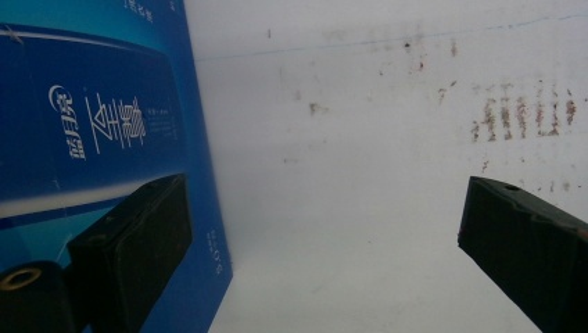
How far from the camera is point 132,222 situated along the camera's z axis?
66mm

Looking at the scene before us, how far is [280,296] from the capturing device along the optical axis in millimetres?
244

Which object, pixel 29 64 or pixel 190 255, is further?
pixel 190 255

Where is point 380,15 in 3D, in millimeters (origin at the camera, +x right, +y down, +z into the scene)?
(58, -102, 201)

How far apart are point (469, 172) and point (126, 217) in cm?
22.6

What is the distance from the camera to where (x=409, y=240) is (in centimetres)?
23.2

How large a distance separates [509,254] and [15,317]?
10.1cm

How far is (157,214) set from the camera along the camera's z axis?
0.074 m

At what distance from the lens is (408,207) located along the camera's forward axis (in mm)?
227

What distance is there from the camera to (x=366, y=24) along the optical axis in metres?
0.203

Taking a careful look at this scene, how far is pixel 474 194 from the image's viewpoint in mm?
86

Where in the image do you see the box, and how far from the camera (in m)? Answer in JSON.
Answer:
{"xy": [89, 117], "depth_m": 0.097}

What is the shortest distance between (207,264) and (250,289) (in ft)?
0.231

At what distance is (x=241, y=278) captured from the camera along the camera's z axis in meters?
0.241

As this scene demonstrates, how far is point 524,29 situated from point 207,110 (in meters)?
0.224

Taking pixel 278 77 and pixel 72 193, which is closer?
pixel 72 193

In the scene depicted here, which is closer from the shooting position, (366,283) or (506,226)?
(506,226)

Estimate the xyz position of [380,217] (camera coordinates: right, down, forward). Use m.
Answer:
(0.066, 0.038, 0.229)
